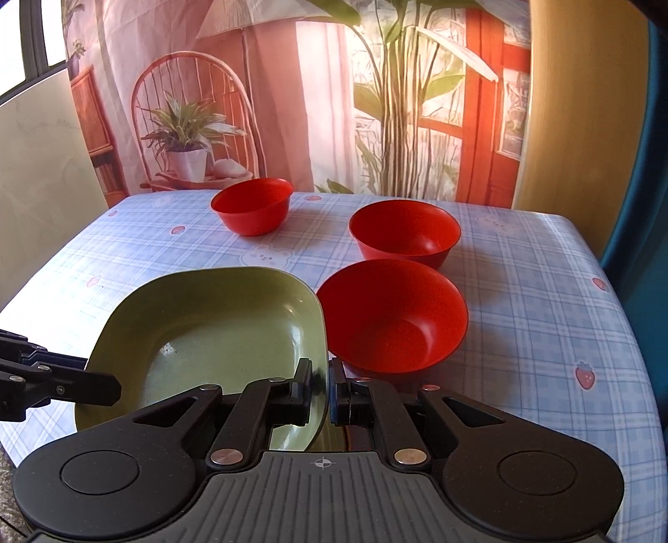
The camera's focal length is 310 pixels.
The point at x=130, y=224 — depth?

roughly 527 millimeters

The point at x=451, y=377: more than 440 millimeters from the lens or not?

nope

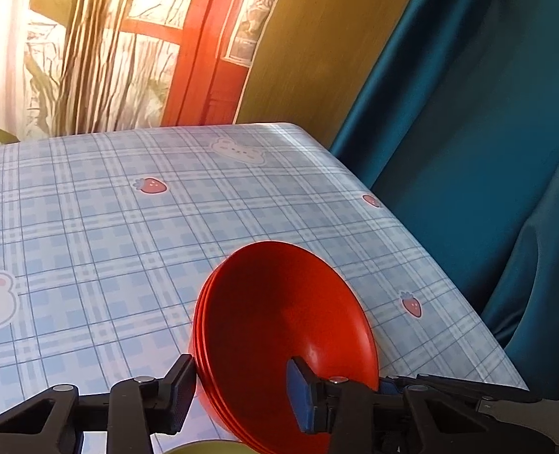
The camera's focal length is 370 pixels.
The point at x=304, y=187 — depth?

roughly 440 millimeters

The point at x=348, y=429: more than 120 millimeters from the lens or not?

nope

